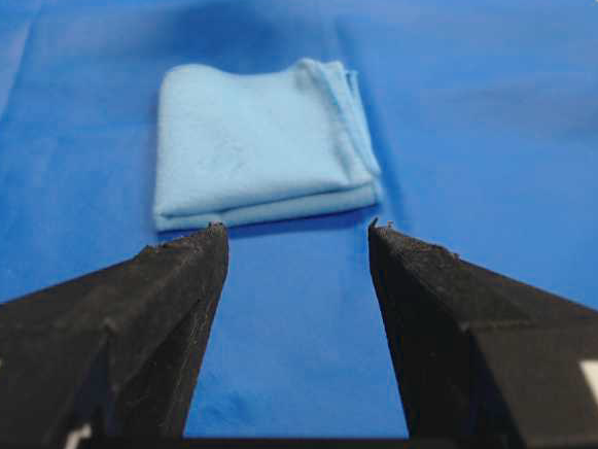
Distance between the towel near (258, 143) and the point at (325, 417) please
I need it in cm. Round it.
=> 19 cm
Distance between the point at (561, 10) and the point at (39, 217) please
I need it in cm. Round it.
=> 46 cm
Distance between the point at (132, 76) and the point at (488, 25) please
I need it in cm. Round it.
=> 31 cm
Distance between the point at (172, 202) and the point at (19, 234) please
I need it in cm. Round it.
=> 10 cm
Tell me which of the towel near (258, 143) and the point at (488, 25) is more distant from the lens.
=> the point at (488, 25)
